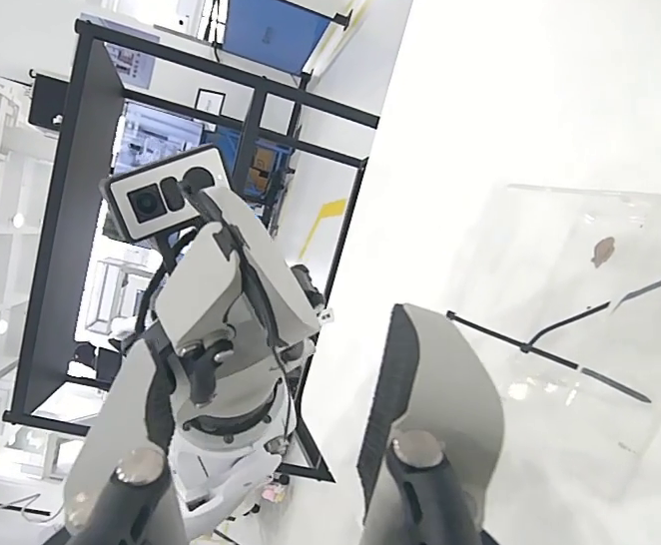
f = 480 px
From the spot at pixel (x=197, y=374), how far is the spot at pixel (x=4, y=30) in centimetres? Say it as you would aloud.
two hundred seventy-two centimetres
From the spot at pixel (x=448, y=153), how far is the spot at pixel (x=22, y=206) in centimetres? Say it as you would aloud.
four hundred fourteen centimetres
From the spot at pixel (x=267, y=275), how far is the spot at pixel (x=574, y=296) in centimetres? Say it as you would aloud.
seventeen centimetres
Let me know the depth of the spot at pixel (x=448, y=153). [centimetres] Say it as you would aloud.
forty-one centimetres
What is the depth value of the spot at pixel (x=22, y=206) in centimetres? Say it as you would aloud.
three hundred sixty-nine centimetres
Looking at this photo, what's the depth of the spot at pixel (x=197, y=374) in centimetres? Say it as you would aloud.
eighteen centimetres
